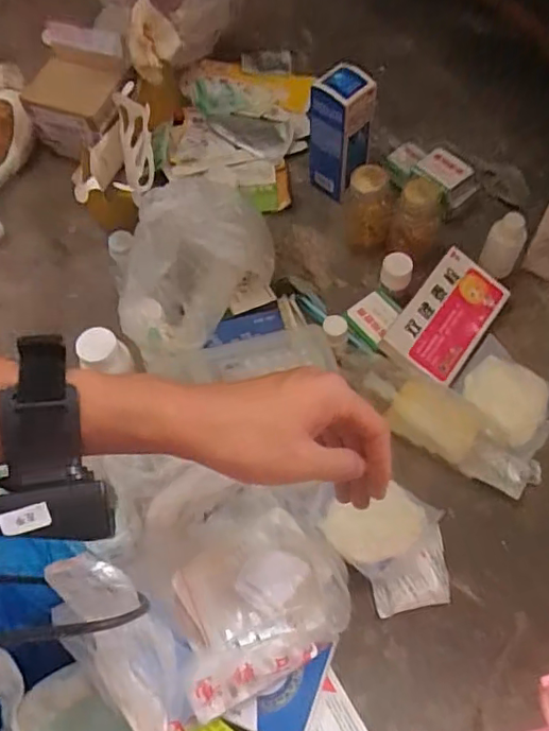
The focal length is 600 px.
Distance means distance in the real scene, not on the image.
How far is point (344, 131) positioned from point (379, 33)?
1.096ft

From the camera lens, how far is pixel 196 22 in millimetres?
782

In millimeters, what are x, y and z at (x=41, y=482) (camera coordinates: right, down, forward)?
(-117, 60, 305)

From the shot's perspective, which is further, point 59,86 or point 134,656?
point 59,86

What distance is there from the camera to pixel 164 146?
28.42 inches

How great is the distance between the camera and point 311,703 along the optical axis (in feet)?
1.390

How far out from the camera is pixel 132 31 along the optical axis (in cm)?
69.5

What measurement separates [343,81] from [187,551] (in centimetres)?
47.8

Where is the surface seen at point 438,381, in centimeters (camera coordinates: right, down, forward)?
(15.6, 1.6, 56.0)

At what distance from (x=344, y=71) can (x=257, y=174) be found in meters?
0.162

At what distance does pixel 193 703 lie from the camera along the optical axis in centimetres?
38.9

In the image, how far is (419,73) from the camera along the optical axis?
0.871m

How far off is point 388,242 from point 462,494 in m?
0.284

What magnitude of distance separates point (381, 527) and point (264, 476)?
0.229 metres

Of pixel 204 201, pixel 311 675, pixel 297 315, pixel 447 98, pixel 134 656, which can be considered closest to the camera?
pixel 134 656

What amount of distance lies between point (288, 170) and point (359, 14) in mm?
315

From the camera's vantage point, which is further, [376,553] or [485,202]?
[485,202]

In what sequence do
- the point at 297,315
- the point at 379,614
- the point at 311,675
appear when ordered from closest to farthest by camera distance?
the point at 311,675 → the point at 379,614 → the point at 297,315

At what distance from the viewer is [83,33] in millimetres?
721

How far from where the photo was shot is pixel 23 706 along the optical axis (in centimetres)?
43.8

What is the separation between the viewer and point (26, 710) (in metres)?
0.436

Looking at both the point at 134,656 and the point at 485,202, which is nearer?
the point at 134,656

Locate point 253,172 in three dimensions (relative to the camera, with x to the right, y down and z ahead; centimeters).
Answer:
(-2.4, -23.2, 73.5)
